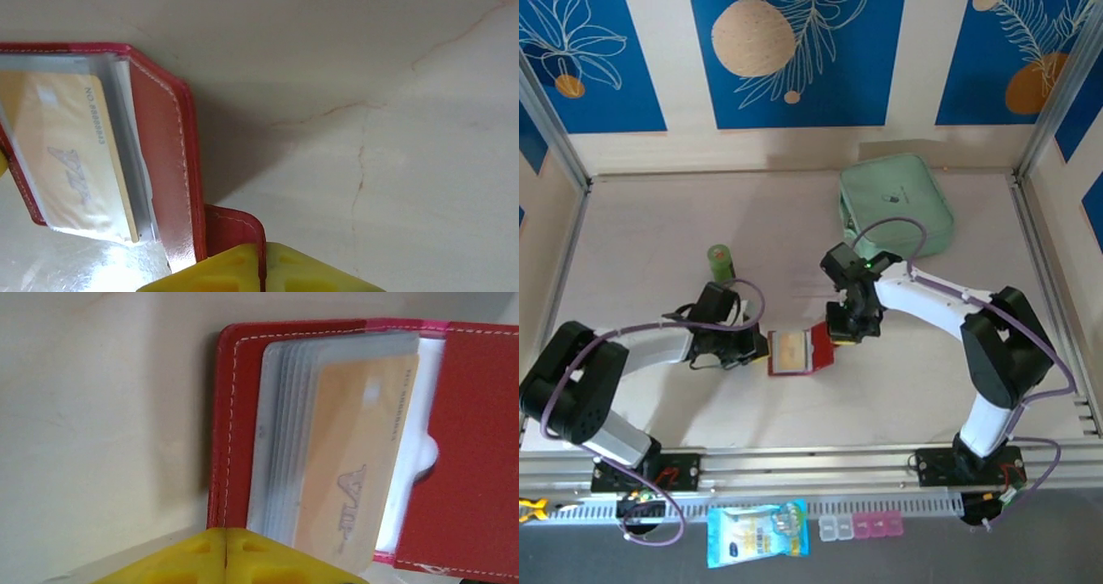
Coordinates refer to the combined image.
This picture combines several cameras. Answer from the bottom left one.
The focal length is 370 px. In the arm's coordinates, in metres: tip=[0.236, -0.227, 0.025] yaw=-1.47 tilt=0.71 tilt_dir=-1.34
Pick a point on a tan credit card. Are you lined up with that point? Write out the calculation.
Tan credit card: at (356, 458)
Spot straight below the gripper: (207, 531)
Gap right in the picture ≈ 0.040 m
Gap up in the picture ≈ 0.016 m
Picture right, in the arm's axes = (cos(yaw), sin(yaw)) = (cos(-1.47), sin(-1.47)) = (0.101, -0.995)
Picture up, in the arm's axes = (-sin(yaw), cos(yaw)) = (0.995, 0.101)
Move = gap right × picture right + gap up × picture up = 0.040 × (0.101, -0.995) + 0.016 × (0.995, 0.101) = (0.020, -0.038) m
Target = tip + move = (0.236, -0.227) + (0.020, -0.038) = (0.256, -0.265) m
Distance to move = √(0.020² + (-0.038)²) = 0.043 m
Lined up (within 0.02 m)? 0.043 ≥ 0.02, so no
